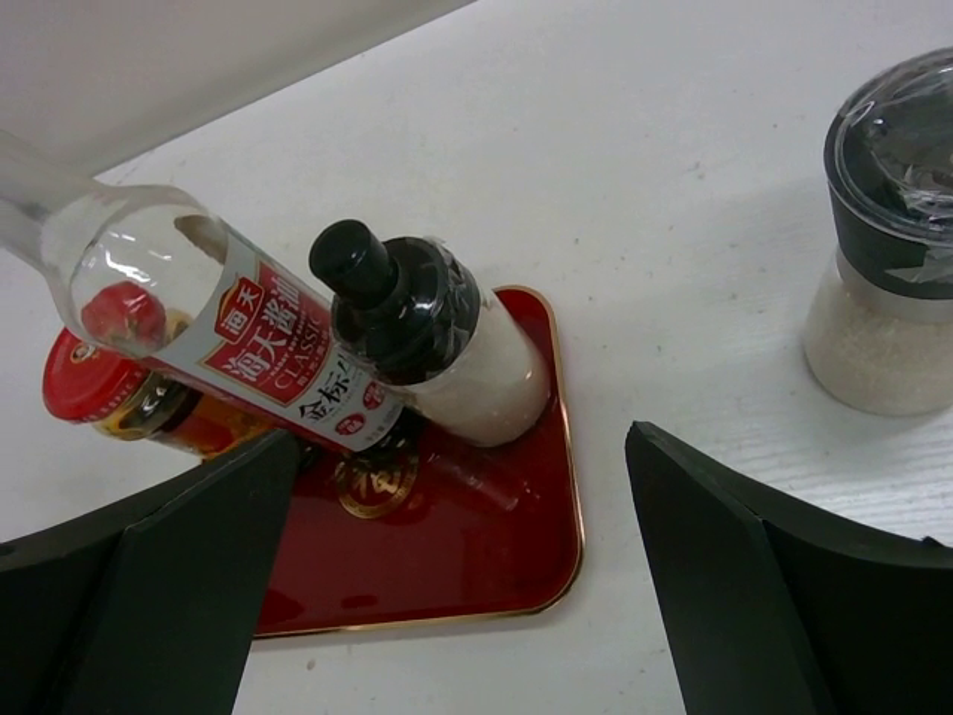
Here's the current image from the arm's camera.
forward gap from the fingertips along the tool axis to the red-and-white label @ (259, 346) ... 7.0 cm
sensor-to-red tray @ (457, 532) distance ... 29.6 cm
side offset from the jaws to the red tray @ (457, 532) ... Left by 0.5 cm
lateral correction for the red-lidded jar @ (94, 386) ... Left
the red-lidded jar @ (94, 386) forward distance from tips along the tool axis ... 6.8 cm
the red-and-white label @ (259, 346) side-to-side offset relative to the gripper ... Left by 7.9 cm
